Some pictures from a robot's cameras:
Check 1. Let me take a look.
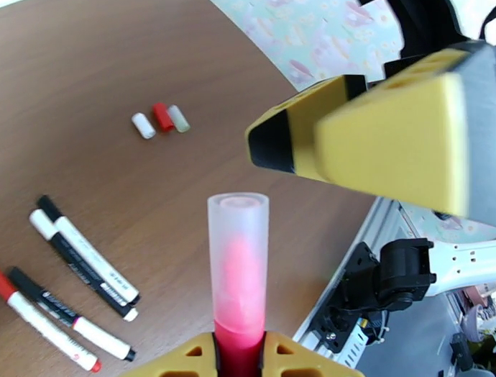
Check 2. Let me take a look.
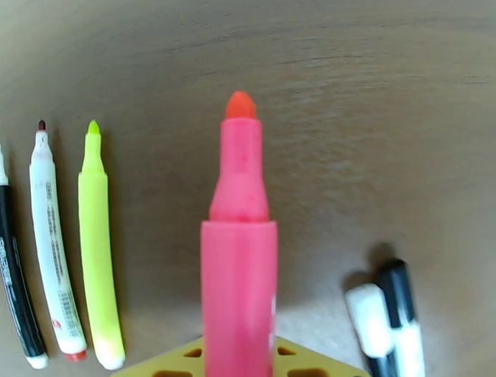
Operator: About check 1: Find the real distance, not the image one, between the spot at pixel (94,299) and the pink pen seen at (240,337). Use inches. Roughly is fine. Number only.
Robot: 9
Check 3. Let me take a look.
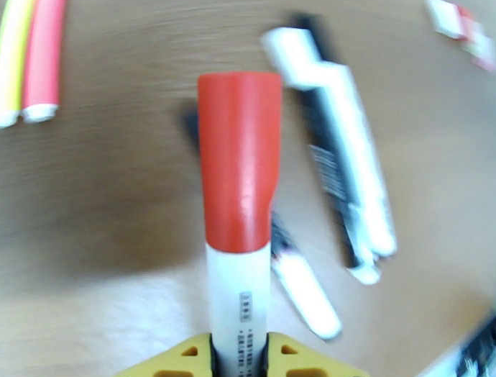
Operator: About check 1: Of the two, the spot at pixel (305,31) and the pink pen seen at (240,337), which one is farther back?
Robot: spot at pixel (305,31)
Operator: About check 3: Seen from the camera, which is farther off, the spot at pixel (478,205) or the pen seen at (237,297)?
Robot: spot at pixel (478,205)
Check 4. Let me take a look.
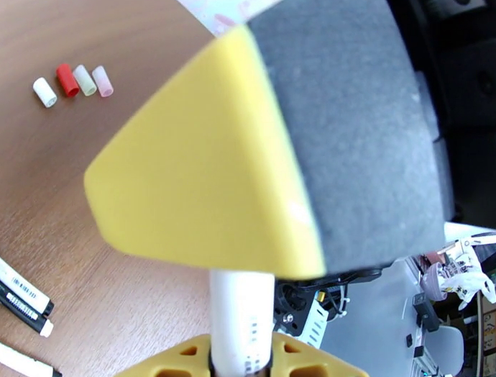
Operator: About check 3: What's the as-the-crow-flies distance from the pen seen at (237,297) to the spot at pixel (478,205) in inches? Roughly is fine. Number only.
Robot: 10
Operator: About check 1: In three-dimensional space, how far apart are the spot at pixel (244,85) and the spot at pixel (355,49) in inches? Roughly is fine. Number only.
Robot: 10
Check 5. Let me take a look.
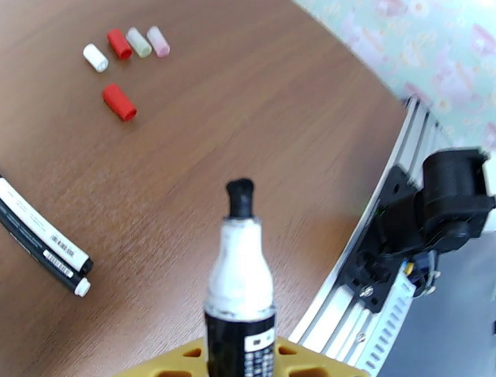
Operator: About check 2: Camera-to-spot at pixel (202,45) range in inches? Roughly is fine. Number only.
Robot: 5
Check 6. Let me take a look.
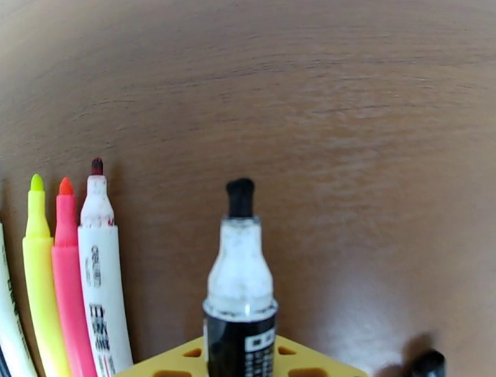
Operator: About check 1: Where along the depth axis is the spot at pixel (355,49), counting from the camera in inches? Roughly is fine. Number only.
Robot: 22
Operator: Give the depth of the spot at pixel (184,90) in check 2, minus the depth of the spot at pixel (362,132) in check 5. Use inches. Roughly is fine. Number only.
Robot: -9
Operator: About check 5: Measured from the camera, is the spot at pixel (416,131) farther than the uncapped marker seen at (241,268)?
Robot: yes
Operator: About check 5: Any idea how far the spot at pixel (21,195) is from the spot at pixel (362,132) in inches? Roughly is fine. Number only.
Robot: 15
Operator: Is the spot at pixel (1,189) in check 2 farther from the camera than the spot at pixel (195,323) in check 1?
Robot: no
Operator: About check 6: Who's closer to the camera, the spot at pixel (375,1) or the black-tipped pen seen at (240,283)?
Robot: black-tipped pen seen at (240,283)
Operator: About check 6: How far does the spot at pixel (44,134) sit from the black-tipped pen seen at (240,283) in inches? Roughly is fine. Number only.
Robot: 5
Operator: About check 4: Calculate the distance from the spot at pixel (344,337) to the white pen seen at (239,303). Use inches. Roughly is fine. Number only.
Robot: 17
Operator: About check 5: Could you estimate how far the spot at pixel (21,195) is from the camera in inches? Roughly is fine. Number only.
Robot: 8
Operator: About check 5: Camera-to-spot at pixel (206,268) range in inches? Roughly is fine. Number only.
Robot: 10
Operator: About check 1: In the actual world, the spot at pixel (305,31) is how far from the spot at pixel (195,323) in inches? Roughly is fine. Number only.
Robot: 24
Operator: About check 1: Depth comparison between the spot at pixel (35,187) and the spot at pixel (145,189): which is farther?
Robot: spot at pixel (145,189)
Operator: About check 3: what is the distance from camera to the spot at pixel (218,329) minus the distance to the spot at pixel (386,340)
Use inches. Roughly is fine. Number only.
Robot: -5
